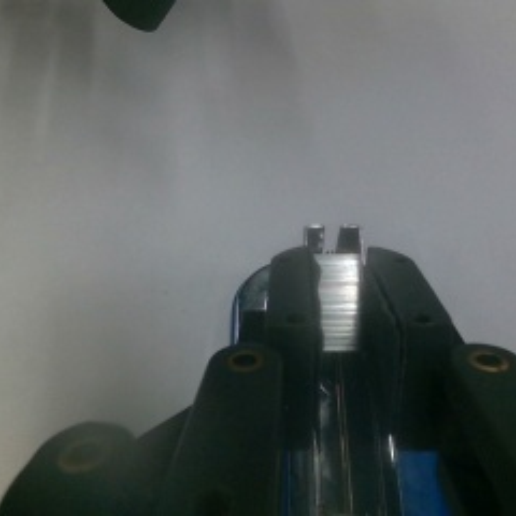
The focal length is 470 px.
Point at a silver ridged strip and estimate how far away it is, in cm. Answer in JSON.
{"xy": [336, 308], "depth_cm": 9.2}
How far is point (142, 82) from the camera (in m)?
0.207
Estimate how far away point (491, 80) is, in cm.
20.7
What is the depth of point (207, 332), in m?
0.148
